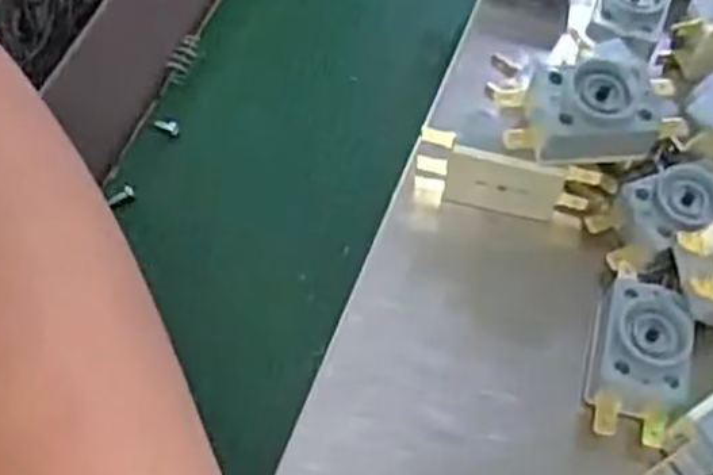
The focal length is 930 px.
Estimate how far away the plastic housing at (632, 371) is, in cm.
28.1
